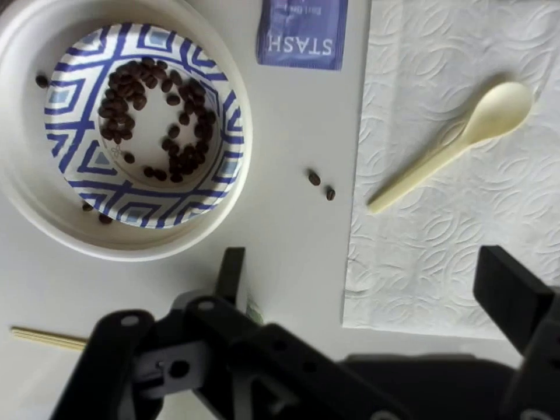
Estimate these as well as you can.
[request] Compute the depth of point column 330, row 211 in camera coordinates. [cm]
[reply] around 36.6 cm
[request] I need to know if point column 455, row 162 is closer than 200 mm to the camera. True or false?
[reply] false
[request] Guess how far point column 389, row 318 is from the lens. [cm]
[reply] around 39.3 cm
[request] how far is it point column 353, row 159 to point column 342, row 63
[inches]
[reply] around 3.0 in
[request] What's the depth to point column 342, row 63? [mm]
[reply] around 328 mm
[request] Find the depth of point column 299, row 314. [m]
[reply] around 0.401 m
